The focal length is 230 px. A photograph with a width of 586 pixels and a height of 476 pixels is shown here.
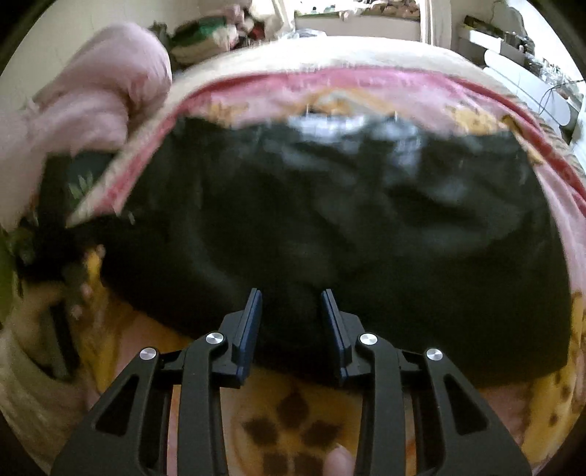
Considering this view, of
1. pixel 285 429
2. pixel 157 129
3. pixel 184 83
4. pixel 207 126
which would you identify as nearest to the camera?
pixel 285 429

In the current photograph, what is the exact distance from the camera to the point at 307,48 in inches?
31.31

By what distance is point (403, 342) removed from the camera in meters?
0.105

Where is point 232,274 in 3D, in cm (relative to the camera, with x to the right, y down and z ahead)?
(-3.9, 2.2, 14.4)

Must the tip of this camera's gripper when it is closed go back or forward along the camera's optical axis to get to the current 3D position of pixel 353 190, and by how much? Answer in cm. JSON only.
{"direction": "forward", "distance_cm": 2.8}

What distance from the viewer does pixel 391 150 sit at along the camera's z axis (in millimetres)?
170

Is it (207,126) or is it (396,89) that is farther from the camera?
(396,89)

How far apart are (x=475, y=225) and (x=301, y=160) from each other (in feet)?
0.474

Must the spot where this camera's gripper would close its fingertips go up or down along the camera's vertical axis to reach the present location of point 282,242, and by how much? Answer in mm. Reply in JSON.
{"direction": "up", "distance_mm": 35}

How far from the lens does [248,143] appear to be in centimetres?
21.1

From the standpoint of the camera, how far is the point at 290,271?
0.452 feet

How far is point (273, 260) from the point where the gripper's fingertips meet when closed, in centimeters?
3.1

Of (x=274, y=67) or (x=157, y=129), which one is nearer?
(x=157, y=129)

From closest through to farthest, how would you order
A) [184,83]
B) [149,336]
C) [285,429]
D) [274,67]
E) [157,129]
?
1. [285,429]
2. [149,336]
3. [157,129]
4. [274,67]
5. [184,83]

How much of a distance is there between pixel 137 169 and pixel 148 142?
0.121 m

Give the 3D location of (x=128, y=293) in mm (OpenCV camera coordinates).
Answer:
(-152, 49, 166)

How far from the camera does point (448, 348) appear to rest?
0.307 ft

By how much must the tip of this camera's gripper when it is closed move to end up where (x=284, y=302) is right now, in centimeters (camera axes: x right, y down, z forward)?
(-0.5, 0.0, 0.1)

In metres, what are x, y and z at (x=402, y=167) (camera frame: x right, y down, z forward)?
(0.089, -0.059, 0.158)

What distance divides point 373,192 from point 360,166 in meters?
0.029

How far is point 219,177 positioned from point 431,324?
0.200m

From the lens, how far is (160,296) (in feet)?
0.492

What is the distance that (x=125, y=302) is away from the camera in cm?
19.0

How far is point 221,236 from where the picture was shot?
16.1 cm

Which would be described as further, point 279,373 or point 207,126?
point 207,126

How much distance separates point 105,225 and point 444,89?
0.629 m

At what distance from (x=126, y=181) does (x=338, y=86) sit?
472mm
